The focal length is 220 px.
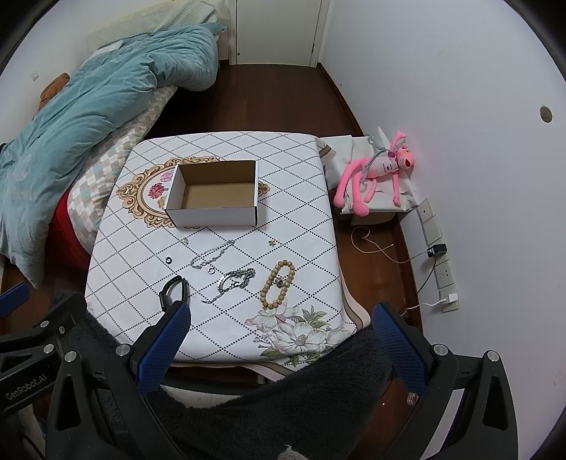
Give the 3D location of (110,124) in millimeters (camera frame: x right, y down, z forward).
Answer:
(-533, -361, 449)

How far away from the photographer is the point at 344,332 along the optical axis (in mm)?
372

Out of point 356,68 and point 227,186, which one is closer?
point 227,186

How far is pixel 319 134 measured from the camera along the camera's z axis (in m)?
1.25

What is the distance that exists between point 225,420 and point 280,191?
464 mm

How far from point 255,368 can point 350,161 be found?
0.88m

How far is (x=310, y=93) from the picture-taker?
58.70 inches

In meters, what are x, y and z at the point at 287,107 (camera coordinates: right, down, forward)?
(0.037, -0.946, 1.355)

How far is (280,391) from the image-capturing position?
11.62 inches

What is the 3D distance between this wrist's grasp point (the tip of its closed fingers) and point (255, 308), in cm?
26.7

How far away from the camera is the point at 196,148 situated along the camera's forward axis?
1.737ft

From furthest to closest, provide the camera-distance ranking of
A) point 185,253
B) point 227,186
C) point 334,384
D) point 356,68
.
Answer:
point 356,68 → point 227,186 → point 185,253 → point 334,384

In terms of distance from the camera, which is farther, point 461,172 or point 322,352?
point 461,172

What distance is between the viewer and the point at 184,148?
20.76 inches

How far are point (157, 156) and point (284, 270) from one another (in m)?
0.47

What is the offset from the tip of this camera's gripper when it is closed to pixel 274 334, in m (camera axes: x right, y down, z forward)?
(-0.014, 0.128, 0.231)

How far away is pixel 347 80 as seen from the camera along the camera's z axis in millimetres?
1243

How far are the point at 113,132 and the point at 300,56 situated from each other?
206.6cm

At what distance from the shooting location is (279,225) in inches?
17.78

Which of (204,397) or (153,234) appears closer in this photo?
(204,397)

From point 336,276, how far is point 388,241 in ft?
2.23

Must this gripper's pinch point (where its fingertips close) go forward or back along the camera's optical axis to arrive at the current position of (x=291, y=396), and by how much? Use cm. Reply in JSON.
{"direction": "forward", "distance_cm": 15.5}

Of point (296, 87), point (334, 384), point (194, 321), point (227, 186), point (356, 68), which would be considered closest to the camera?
point (334, 384)

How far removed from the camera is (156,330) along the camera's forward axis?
77mm

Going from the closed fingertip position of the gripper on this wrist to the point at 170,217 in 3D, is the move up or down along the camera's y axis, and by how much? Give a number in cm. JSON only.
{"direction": "up", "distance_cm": 8.2}

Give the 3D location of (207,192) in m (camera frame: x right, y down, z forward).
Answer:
(-0.169, -0.109, 0.468)

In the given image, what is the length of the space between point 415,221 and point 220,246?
2.585 feet
